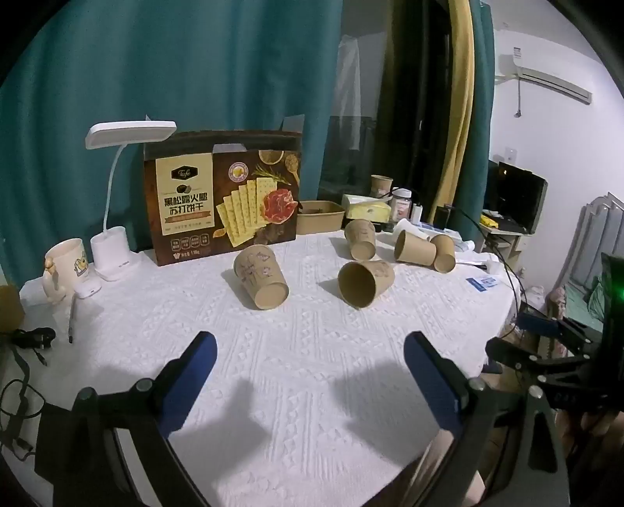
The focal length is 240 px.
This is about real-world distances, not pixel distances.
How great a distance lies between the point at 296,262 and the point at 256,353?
0.806 ft

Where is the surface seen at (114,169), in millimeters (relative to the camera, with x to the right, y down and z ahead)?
(-349, -171, 295)

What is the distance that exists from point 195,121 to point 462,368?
0.675m

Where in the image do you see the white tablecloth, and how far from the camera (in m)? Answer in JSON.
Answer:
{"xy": [312, 390], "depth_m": 0.239}

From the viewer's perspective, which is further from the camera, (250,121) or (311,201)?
(311,201)

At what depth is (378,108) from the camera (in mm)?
1155

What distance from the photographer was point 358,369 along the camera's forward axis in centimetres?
26.7

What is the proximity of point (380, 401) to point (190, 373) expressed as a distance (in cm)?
22.5

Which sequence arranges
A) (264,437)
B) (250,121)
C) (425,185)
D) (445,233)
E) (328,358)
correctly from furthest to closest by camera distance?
(425,185)
(445,233)
(250,121)
(328,358)
(264,437)

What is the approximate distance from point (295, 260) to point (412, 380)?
0.328 m

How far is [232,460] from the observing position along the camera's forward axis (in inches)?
6.06

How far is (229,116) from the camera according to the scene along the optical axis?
1.559 feet

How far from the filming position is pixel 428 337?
319 mm

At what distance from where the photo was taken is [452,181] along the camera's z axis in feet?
3.207

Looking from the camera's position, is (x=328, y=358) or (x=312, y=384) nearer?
(x=312, y=384)

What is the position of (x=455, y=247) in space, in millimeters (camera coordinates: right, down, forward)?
(413, -50, 586)

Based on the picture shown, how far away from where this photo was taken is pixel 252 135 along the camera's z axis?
0.411 m

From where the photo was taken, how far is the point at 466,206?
3.269ft
